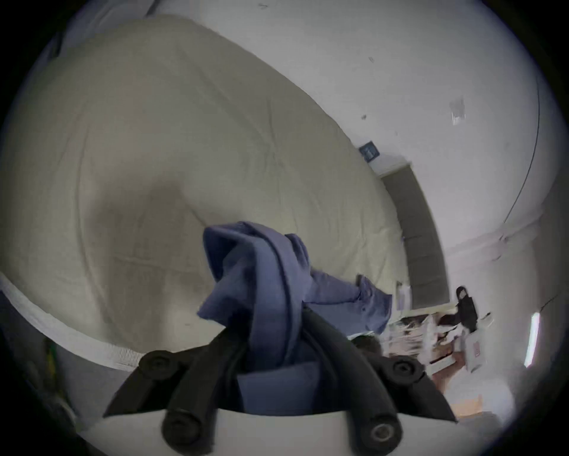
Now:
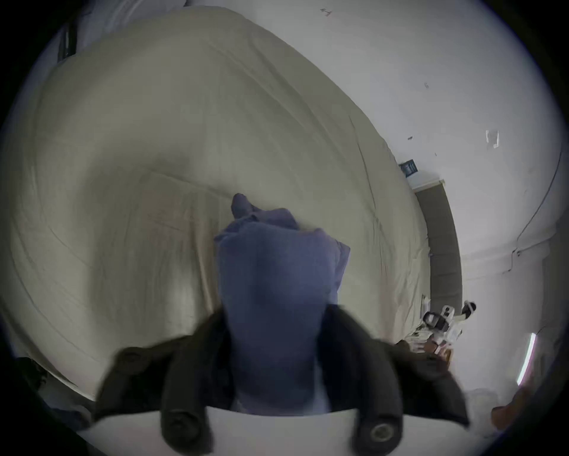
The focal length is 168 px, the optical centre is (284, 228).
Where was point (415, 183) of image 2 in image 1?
[379, 168]
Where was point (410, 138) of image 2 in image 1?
[364, 117]
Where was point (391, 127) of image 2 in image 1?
[340, 108]
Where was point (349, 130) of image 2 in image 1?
[260, 91]
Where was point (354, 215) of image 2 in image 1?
[220, 136]
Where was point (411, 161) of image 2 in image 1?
[370, 143]
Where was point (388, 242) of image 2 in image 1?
[303, 186]
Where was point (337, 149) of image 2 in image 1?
[223, 94]
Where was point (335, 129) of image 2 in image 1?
[233, 85]
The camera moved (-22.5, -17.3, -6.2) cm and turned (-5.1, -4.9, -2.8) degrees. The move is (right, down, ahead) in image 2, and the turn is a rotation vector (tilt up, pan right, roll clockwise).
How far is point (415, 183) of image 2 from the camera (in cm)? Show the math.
Match in image 1: (379, 168)
Lens distortion: too large to triangulate
Estimated depth ~ 122.4 cm
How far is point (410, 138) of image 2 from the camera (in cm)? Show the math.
Match in image 1: (364, 117)
Lens distortion: too large to triangulate
Estimated depth ~ 85.1 cm
